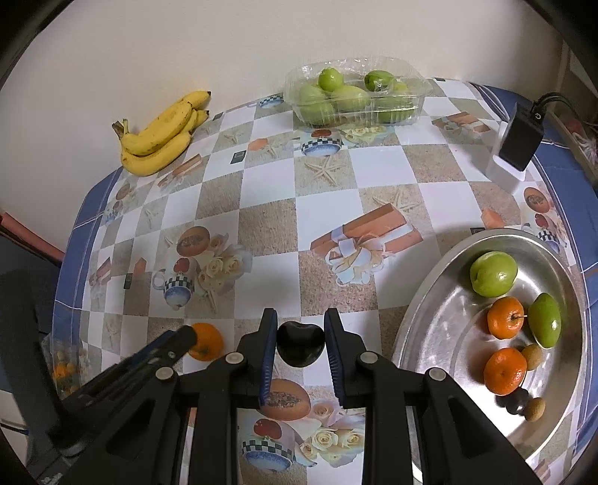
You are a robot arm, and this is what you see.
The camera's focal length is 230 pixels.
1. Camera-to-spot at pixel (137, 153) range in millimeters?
about 313 millimetres
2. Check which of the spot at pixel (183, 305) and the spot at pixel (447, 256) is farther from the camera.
the spot at pixel (183, 305)
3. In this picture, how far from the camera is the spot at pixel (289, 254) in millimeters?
about 215 millimetres
